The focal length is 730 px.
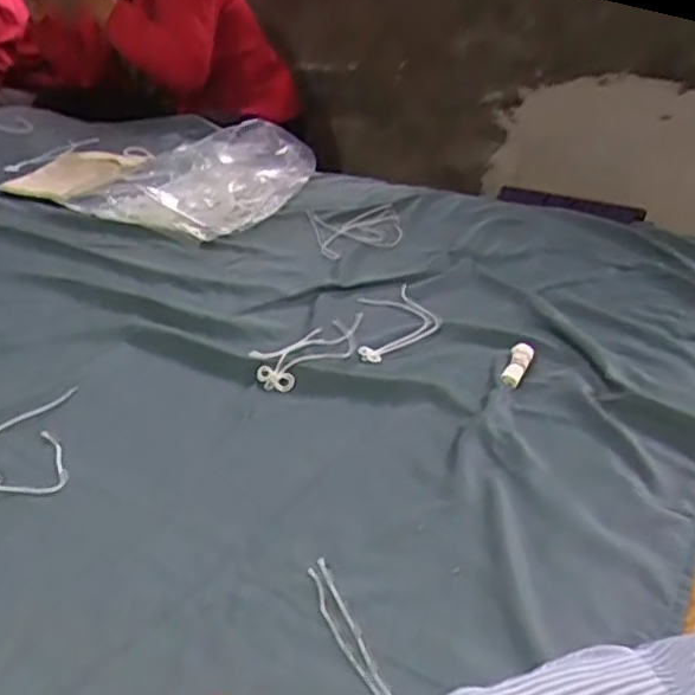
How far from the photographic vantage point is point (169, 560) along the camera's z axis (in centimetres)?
49.0

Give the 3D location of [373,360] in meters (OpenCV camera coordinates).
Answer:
(0.026, 0.013, 0.720)

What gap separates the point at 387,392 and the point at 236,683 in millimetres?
314

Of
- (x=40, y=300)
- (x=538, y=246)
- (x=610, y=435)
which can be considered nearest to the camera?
(x=610, y=435)

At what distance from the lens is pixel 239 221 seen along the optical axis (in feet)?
3.265

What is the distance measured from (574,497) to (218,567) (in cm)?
25.8

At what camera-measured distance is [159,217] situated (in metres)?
1.016

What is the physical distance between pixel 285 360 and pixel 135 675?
33.9 cm

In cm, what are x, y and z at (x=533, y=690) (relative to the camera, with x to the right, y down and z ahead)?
(7.1, 13.1, 28.0)

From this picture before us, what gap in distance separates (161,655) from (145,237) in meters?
0.662

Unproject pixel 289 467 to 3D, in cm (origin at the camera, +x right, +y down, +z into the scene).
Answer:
(-4.6, 9.5, 57.9)

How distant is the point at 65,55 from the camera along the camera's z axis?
1.721m

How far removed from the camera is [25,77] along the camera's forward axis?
201.6cm

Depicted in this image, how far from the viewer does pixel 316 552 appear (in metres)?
0.499

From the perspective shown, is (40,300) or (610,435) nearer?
(610,435)

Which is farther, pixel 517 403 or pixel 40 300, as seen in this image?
pixel 40 300

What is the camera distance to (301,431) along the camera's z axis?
2.029 ft

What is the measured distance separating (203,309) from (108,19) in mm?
1089

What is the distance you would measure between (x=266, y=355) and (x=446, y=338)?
18.6 centimetres

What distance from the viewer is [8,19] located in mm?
1788

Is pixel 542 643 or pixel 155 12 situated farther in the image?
pixel 155 12

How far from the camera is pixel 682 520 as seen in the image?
1.710ft

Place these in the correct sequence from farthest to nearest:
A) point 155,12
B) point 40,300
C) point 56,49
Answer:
point 56,49
point 155,12
point 40,300
